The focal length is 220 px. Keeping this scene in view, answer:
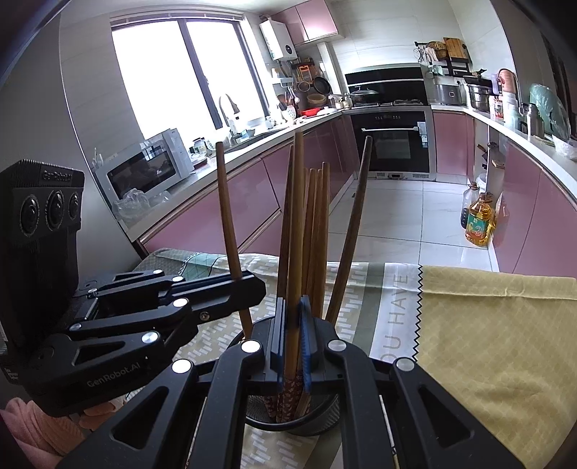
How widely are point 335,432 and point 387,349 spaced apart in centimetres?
10.1

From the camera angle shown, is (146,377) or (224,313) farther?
(224,313)

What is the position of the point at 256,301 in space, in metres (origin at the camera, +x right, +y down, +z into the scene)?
(-0.019, 0.029, 0.123)

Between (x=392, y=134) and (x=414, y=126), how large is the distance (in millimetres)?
243

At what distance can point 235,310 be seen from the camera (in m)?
0.111

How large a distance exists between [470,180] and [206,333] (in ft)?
7.477

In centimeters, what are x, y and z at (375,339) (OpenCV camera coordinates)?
(9.2, 9.6, 21.2)

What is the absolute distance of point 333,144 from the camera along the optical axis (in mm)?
1747

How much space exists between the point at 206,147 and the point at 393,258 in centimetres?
141.7

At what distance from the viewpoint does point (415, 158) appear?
1.761m

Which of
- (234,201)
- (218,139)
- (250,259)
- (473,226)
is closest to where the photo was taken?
(250,259)

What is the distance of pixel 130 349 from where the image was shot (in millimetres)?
61

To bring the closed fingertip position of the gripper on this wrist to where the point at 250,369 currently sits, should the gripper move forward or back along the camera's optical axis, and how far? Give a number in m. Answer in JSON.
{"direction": "back", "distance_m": 0.060}

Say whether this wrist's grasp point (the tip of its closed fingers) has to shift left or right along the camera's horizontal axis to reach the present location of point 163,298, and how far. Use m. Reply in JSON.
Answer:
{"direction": "left", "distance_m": 0.074}

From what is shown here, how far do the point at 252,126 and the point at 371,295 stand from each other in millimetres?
1792

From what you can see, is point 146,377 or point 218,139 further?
point 218,139

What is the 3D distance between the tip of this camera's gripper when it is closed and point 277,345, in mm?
49

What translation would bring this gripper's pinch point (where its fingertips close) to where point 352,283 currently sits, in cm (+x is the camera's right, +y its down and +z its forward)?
(7.9, 0.7, 14.3)

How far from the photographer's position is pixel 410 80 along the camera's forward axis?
4.980 ft

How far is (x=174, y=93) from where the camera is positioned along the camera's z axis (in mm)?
1121

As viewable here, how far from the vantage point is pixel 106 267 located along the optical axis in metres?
0.440

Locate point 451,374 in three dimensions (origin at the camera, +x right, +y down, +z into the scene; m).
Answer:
(0.157, 0.121, 0.146)

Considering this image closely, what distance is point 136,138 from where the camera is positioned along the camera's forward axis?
91.7cm

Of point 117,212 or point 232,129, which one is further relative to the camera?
point 232,129

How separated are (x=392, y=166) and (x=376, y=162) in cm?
17.4

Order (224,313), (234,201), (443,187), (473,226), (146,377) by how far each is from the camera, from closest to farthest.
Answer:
1. (146,377)
2. (224,313)
3. (234,201)
4. (473,226)
5. (443,187)

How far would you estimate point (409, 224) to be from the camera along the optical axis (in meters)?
1.443
